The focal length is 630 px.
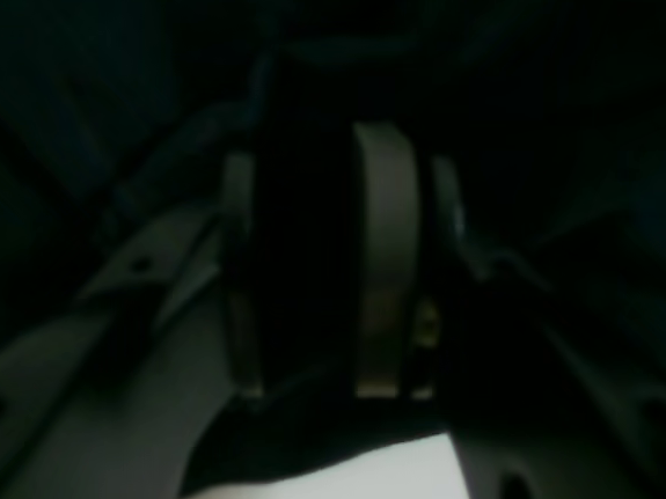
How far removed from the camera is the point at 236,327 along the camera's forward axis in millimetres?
94

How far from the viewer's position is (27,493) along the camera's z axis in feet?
0.187

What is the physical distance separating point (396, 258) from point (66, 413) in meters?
0.048

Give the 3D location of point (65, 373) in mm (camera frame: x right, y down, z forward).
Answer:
(-28, 13, 67)

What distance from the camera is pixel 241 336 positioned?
0.313ft

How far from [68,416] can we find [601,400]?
0.052 meters

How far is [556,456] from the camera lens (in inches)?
2.73

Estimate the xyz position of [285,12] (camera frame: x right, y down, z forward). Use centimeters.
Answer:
(-0.9, -4.4, 11.3)

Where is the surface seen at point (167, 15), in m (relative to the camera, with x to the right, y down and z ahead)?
(-0.030, -0.043, 0.111)

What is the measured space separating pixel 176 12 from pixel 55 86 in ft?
0.083

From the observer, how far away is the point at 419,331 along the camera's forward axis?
0.097 metres

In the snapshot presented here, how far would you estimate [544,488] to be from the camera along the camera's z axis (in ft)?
0.235

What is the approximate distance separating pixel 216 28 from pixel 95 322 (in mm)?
62

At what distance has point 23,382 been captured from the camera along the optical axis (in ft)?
0.214

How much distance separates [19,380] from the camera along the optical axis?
0.066 metres

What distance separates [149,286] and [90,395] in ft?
0.063

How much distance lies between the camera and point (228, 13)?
112 mm
